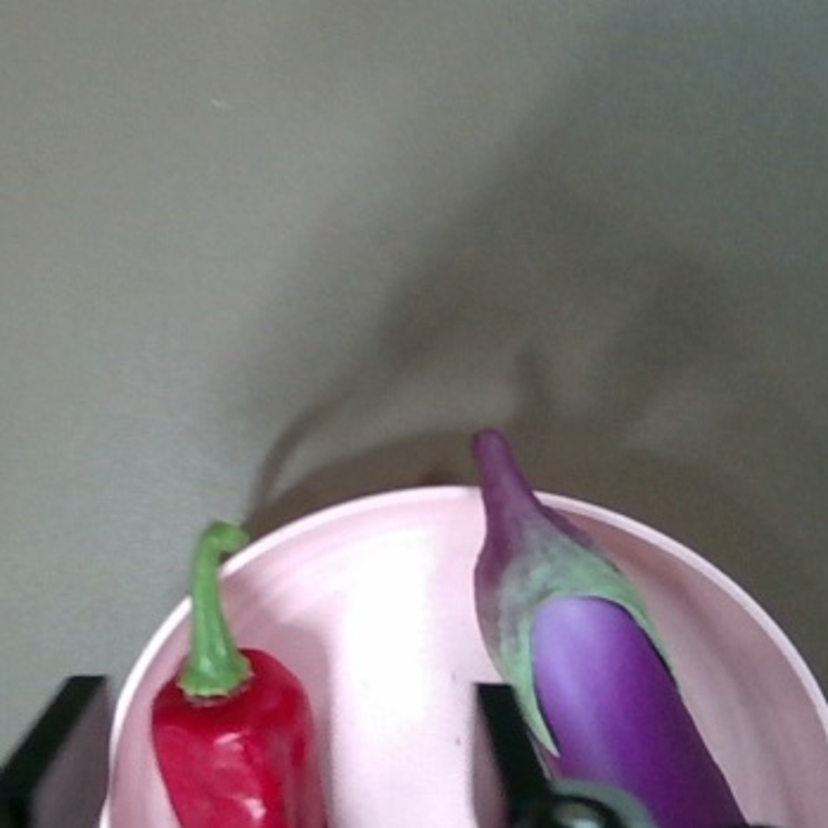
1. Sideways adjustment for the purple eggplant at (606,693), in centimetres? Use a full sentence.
The TCP must translate sideways to align with the purple eggplant at (606,693), by 6.7 cm to the right.
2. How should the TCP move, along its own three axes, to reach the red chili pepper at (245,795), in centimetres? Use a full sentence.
Measured from the fingertips in the gripper's frame, the red chili pepper at (245,795) lies 1.6 cm to the left, 3.9 cm down and 6.1 cm forward.
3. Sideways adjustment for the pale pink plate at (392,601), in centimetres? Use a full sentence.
The TCP must translate sideways to align with the pale pink plate at (392,601), by 2.2 cm to the right.
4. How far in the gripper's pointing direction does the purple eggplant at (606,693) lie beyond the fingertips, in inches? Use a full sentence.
The remaining forward travel before the fingers are even with the purple eggplant at (606,693) is 1.5 in.
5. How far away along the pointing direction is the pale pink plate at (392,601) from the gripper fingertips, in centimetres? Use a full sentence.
Only counting the approach direction, the pale pink plate at (392,601) is forward of the fingertip plane by 9.0 cm.
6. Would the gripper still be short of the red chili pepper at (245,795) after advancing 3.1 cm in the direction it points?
Yes.
